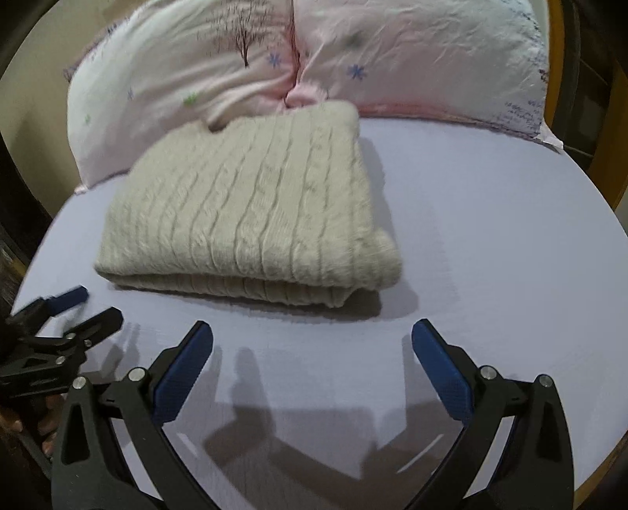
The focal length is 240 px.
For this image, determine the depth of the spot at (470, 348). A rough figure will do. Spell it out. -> Thirteen centimetres.
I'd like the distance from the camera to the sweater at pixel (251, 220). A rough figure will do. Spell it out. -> Fourteen centimetres.
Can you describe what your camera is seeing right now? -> A folded cream cable-knit item lies on a pale sheet in front of two printed pillows, with dark gripper fingers with blue pads in the foreground.
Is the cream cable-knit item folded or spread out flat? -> Folded
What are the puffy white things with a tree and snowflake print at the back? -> Pillows
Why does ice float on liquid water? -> Ice floats because water expands as it freezes, making ice less dense than liquid water.
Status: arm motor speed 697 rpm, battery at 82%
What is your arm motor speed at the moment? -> My arm motor speed is 697 rpm.
